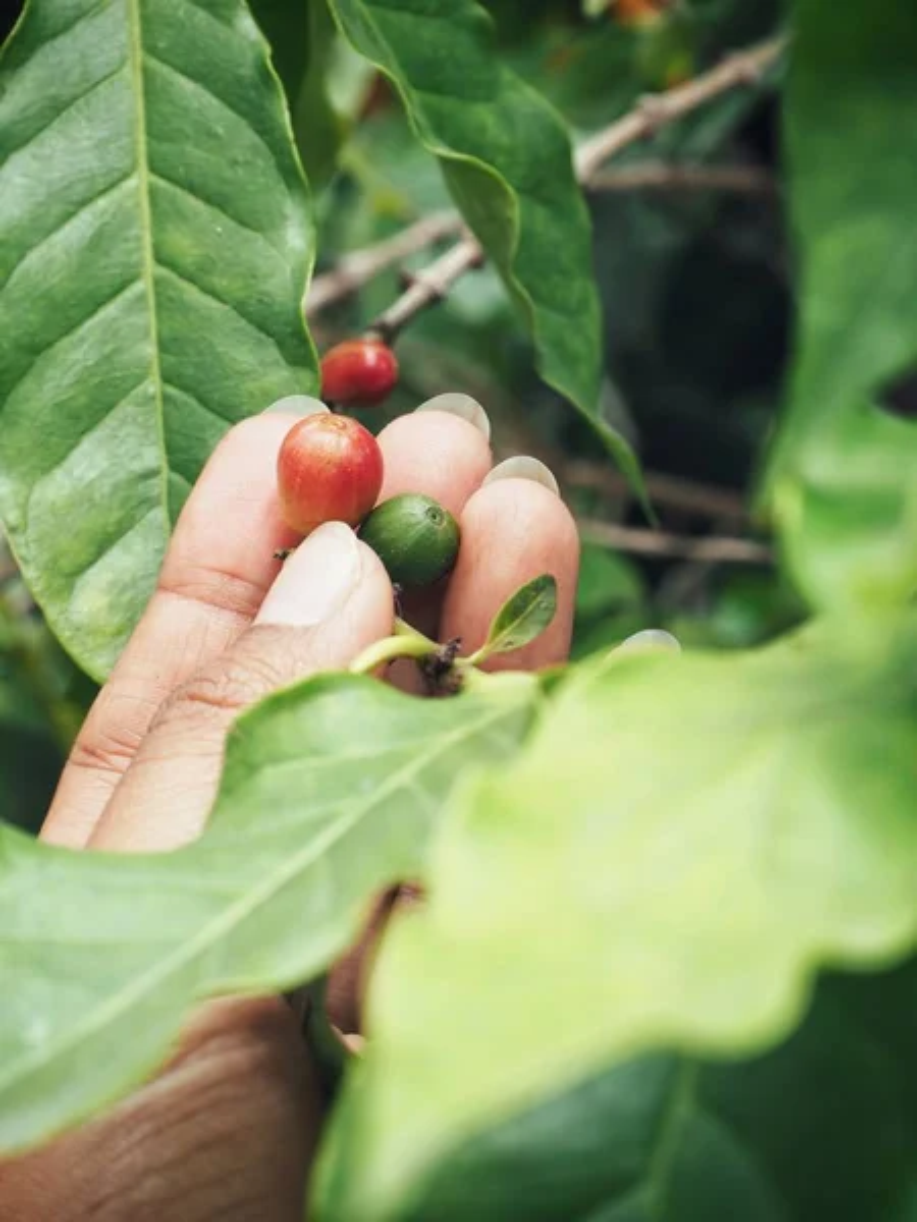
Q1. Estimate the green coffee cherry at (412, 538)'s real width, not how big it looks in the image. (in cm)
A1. 1.1 cm.

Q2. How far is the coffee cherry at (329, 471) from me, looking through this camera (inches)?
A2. 10.8 in.

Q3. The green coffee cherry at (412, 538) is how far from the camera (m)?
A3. 0.280 m.

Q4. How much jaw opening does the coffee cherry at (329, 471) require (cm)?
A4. 1.4 cm.

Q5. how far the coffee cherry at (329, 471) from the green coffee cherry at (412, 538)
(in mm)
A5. 15 mm.

